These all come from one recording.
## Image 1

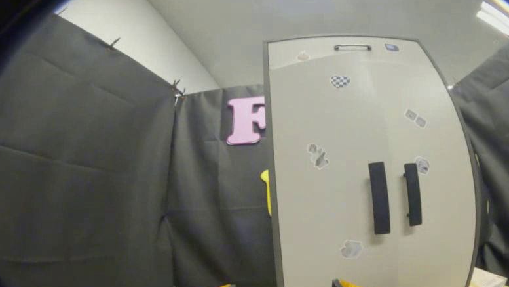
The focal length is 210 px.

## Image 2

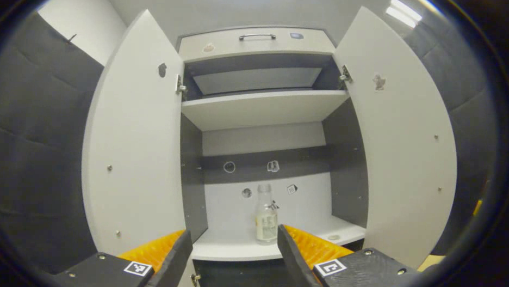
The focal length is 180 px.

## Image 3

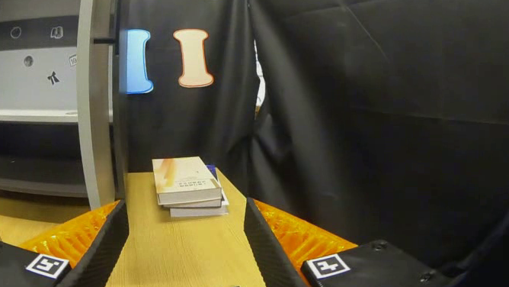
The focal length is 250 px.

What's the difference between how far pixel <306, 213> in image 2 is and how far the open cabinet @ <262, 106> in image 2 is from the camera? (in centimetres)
13.8 centimetres
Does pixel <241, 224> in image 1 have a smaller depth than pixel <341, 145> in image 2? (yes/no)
No
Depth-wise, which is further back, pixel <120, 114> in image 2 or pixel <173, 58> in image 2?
Pixel <173, 58> in image 2
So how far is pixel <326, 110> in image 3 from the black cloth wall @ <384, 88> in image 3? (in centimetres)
25.1 centimetres
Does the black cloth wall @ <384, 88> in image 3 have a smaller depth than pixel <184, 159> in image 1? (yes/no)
Yes
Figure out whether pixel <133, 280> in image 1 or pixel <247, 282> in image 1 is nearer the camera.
Pixel <133, 280> in image 1
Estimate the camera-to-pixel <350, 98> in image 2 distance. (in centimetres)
47.3 centimetres
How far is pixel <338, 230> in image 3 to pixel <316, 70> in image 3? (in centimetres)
65.2 centimetres
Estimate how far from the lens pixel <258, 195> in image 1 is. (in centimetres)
97.4 centimetres
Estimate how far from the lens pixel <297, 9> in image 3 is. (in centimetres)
80.2 centimetres
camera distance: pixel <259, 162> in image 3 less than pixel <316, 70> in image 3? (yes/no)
No
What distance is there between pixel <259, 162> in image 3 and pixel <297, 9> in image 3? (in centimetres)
79.4 centimetres
